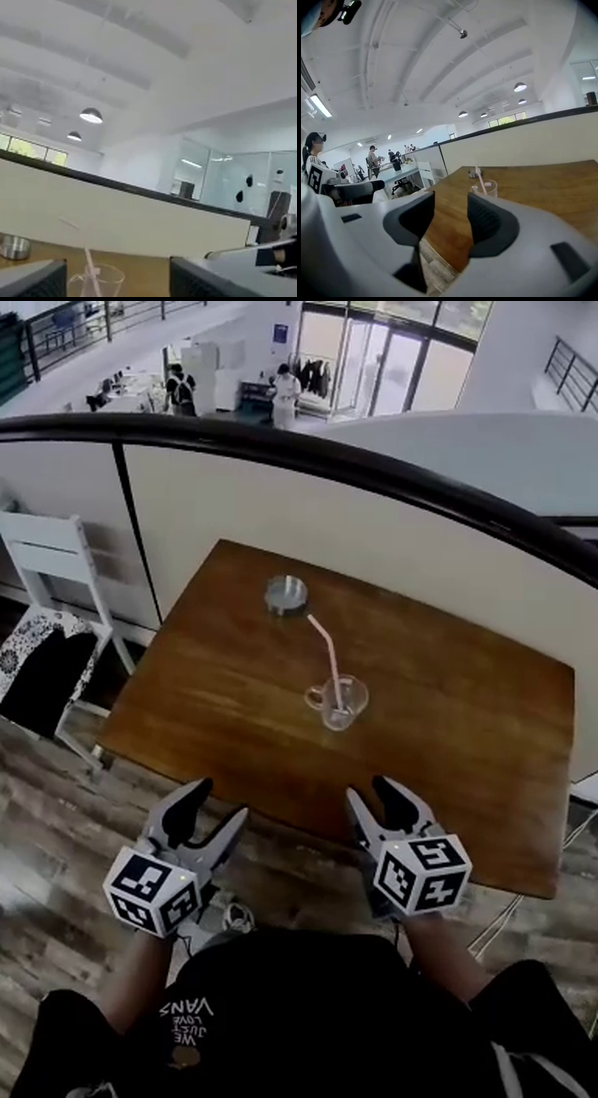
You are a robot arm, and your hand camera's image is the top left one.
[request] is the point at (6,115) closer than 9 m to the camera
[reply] Yes.
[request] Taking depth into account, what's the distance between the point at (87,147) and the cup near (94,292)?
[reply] 5.63 m.
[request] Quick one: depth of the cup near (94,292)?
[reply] 0.31 m.
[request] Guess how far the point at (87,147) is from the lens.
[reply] 5.66 m.
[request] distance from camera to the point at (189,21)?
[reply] 2.93 m.
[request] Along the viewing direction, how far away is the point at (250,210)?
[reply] 3.83 m.
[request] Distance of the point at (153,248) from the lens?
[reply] 0.82 m.
